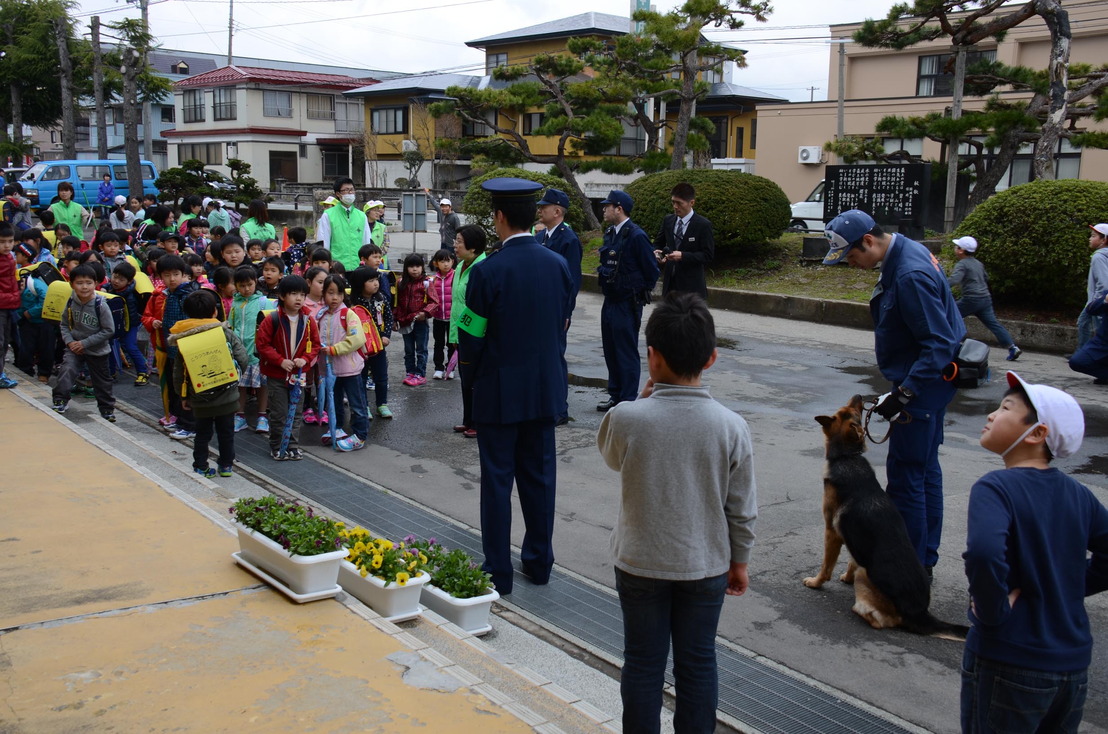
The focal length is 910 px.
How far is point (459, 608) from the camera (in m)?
4.258
